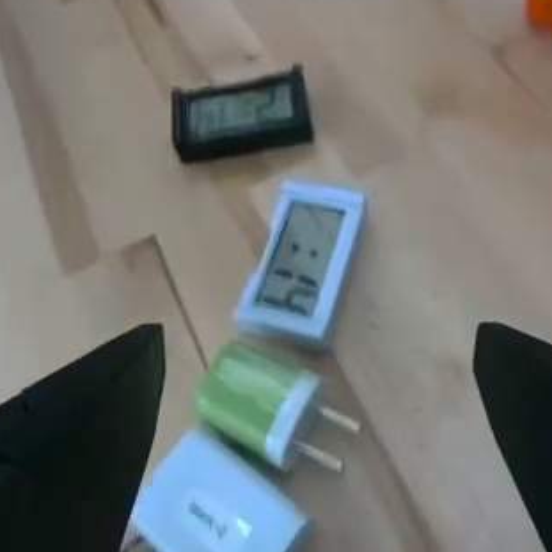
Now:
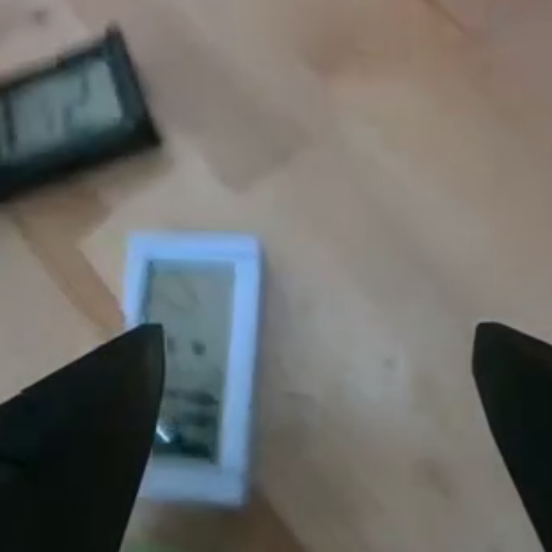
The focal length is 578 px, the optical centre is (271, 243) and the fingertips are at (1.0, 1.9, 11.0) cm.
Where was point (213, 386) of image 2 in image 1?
[317, 277]
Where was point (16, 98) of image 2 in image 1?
[230, 98]
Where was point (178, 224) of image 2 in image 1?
[314, 189]
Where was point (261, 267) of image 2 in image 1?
[363, 214]
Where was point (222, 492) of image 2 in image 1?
[309, 330]
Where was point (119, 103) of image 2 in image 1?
[292, 109]
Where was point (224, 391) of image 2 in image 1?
[323, 281]
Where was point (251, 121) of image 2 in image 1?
[374, 135]
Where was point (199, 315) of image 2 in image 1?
[318, 234]
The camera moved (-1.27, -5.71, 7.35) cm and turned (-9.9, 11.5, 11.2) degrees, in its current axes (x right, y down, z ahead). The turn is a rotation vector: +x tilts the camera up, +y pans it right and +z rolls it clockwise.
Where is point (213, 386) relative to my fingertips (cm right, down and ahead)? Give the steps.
Same point in image 1: (317, 277)
Lens distortion: small
Corrected for the turn = (317, 277) rotated by (9.9, -11.5, -11.2) degrees = (197, 179)
Parallax in y = 179 - 386 = -207 px
Pixels from centre = 179 - 243 = -64 px
Depth = (focal length · move down - pixels from centre · move ahead) / parallax = (578 · (-5.71) - (-64) · 7.35) / (-207) = (-3300.38 - (-470.4)) / (-207) = -2829.98 / (-207) = 13.7 cm
Right of the camera = (x - centre x) · depth / focal length = (213 - 271) · 13.7 / 578 = -1.4 cm
Down from the camera = (y - centre y) · depth / focal length = (386 - 243) · 13.7 / 578 = 3.4 cm
Offset = (right, down, depth) - fingertips = (-1.4, 3.4, 13.7) - (1.0, 1.9, 11.0) = (-2.4, 1.5, 2.7) cm
Would the fingertips close on that exact spot? no
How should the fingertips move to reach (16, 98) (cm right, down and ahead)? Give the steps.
Same point in image 1: (230, 98)
Lens distortion: small
Corrected for the turn = (230, 98) rotated by (9.9, -11.5, -11.2) degrees = (63, 2)
Parallax in y = 2 - 98 = -96 px
Pixels from centre = 2 - 243 = -241 px
Depth = (focal length · move down - pixels from centre · move ahead) / parallax = (578 · (-5.71) - (-241) · 7.35) / (-96) = (-3300.38 - (-1771.35)) / (-96) = -1529.03 / (-96) = 15.9 cm
Right of the camera = (x - centre x) · depth / focal length = (16 - 271) · 15.9 / 578 = -7.0 cm
Down from the camera = (y - centre y) · depth / focal length = (98 - 243) · 15.9 / 578 = -4.0 cm
Offset = (right, down, depth) - fingertips = (-7.0, -4.0, 15.9) - (1.0, 1.9, 11.0) = (-8.0, -5.9, 4.9) cm
Would the fingertips close on that exact spot? no
